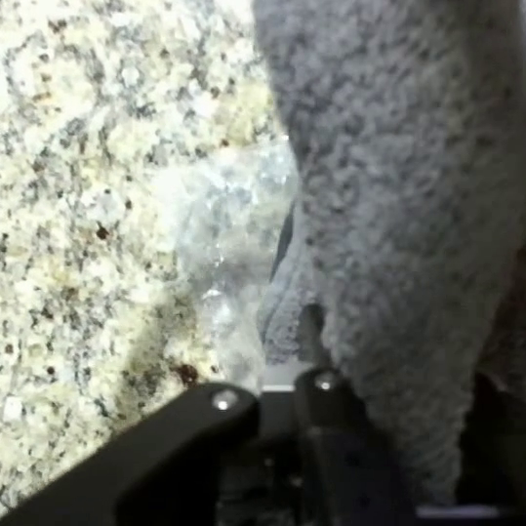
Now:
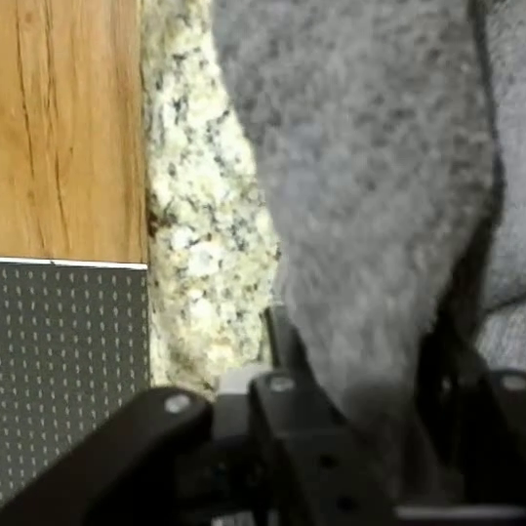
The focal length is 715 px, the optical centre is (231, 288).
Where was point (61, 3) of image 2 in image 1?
hidden
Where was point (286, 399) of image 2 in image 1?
on the gripper
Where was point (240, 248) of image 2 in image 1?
[7, 153]
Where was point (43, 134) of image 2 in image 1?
out of view
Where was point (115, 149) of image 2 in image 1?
hidden
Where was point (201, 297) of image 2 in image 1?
out of view
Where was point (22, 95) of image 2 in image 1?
out of view
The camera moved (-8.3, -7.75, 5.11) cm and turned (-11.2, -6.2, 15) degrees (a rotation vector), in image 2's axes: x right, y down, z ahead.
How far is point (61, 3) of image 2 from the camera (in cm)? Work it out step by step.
Same point in image 1: hidden, so can't triangulate
Depth by eye: about 108.8 cm
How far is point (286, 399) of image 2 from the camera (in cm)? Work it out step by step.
Same point in image 1: it moves with the camera, so can't triangulate
Depth by eye: about 12.4 cm
